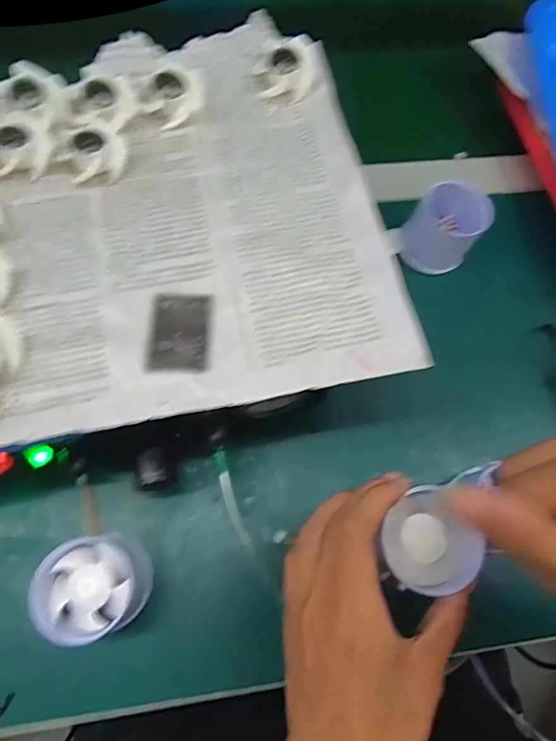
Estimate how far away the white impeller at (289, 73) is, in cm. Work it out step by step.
Endpoints: (293, 37), (293, 103)
True span ≈ 4.6 cm
Span in the image = 103 − 37 = 66 px
Focal length ≈ 490 px
Distance = focal length × true span ÷ span in the image = 490 × 4.6 ÷ 66 = 34.2 cm
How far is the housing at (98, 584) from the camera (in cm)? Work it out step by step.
Endpoints: (28, 590), (153, 590)
True span ≈ 7.2 cm
Span in the image = 153 − 28 = 125 px
Distance = focal length × true span ÷ span in the image = 490 × 7.2 ÷ 125 = 28.2 cm
